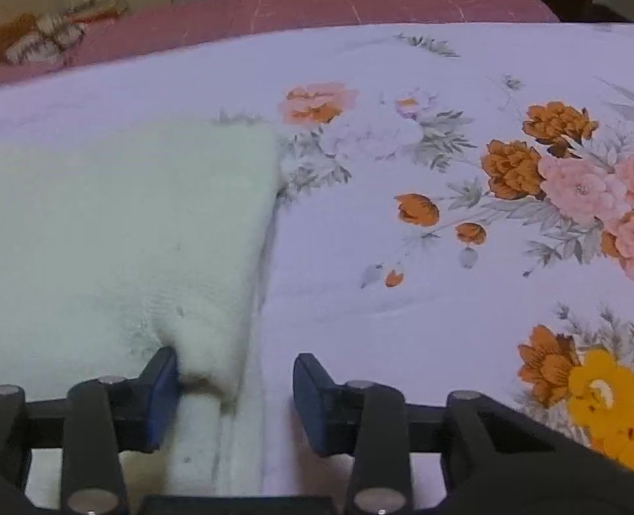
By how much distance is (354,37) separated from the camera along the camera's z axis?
40.9 cm

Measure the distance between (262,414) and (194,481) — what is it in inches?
1.43

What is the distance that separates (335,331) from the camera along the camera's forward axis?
0.596 ft

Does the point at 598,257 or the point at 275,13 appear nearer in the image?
the point at 598,257

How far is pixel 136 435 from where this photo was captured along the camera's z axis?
9.1 centimetres

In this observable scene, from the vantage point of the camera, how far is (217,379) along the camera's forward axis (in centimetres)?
15.6

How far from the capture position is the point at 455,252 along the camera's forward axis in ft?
0.682

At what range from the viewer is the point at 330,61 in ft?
1.238

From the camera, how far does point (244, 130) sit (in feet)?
0.975

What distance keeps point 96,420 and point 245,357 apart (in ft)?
0.310

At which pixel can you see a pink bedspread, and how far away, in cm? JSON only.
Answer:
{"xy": [317, 1], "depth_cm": 136.5}

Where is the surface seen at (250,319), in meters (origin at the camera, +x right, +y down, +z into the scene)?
(-0.025, 0.024, 0.185)

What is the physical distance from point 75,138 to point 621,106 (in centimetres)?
41.7

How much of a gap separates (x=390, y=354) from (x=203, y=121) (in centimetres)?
21.8

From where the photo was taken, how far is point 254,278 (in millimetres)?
199

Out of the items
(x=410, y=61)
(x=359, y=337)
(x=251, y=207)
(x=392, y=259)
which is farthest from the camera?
(x=410, y=61)

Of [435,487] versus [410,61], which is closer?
[435,487]

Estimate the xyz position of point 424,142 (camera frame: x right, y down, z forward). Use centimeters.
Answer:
(6.6, -6.8, 28.1)
